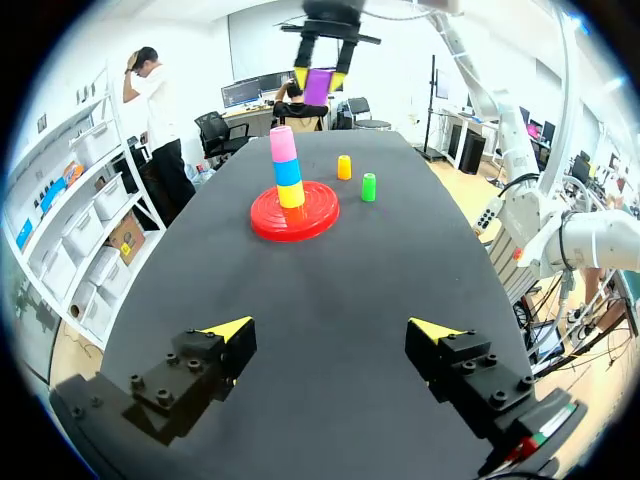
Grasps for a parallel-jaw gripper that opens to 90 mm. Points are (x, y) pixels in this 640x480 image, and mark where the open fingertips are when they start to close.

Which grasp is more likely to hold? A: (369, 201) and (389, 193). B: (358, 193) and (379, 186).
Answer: B

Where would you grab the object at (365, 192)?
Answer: [[357, 188], [379, 190]]

